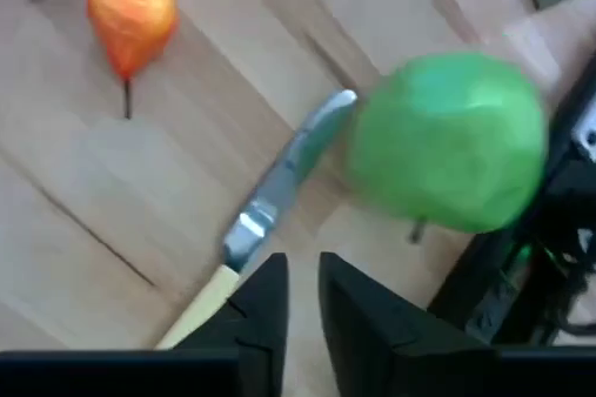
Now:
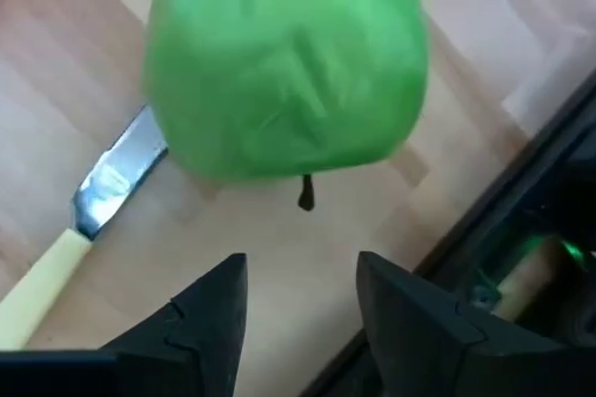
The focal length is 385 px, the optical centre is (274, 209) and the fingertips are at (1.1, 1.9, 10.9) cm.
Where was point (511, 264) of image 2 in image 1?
[517, 266]
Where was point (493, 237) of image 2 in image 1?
[506, 248]
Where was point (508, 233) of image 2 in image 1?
[514, 245]
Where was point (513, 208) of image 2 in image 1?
[515, 227]
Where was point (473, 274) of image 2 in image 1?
[498, 274]
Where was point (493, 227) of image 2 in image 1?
[505, 240]
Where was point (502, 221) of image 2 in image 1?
[510, 237]
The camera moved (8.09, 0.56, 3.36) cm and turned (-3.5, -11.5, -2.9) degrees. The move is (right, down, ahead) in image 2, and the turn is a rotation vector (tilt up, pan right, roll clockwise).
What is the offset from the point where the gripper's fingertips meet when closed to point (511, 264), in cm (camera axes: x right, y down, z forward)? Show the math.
In image 1: (517, 266)
Lens distortion: small
With the camera's turn undone = (517, 266) rotated by (3.5, 11.5, 2.9) degrees = (636, 266)
Disparity in x = 636 - 511 = 125 px
Pixels from centre = 636 - 274 = 362 px
Depth = (focal length · move right - pixels from centre · move ahead) / disparity = (385 · 8.09 - 362 · 3.36) / 125 = (3114.65 - 1216.32) / 125 = 1898.33 / 125 = 15.2 cm
Right of the camera = (x - centre x) · depth / focal length = (511 - 274) · 15.2 / 385 = 9.4 cm
Down from the camera = (y - centre y) · depth / focal length = (264 - 209) · 15.2 / 385 = 2.2 cm
From the fingertips = (right, down, depth) - fingertips = (9.4, 2.2, 15.2) - (1.1, 1.9, 10.9) = (8.3, 0.3, 4.3) cm
Would closing now pinch that exact spot? no
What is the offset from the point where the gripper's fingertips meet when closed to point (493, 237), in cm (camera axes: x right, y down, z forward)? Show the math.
In image 1: (506, 248)
Lens distortion: small
With the camera's turn undone = (506, 248) rotated by (3.5, 11.5, 2.9) degrees = (624, 244)
Disparity in x = 624 - 493 = 131 px
Pixels from centre = 624 - 274 = 350 px
Depth = (focal length · move right - pixels from centre · move ahead) / disparity = (385 · 8.09 - 350 · 3.36) / 131 = (3114.65 - 1176) / 131 = 1938.65 / 131 = 14.8 cm
Right of the camera = (x - centre x) · depth / focal length = (493 - 274) · 14.8 / 385 = 8.4 cm
Down from the camera = (y - centre y) · depth / focal length = (237 - 209) · 14.8 / 385 = 1.1 cm
From the fingertips = (right, down, depth) - fingertips = (8.4, 1.1, 14.8) - (1.1, 1.9, 10.9) = (7.3, -0.8, 3.9) cm
Would closing now pinch that exact spot? no
